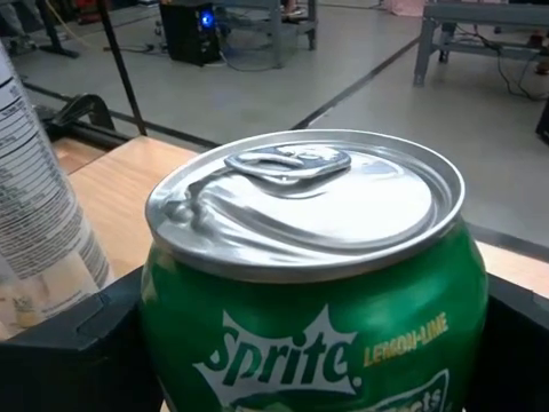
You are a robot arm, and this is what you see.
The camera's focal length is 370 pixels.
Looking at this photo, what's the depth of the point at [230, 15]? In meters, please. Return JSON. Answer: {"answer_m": 2.97}
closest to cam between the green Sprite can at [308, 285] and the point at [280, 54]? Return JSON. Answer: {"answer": "green Sprite can at [308, 285]"}
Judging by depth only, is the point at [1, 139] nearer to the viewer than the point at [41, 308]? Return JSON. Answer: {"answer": true}
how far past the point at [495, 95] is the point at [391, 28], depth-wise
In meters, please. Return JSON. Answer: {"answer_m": 1.23}
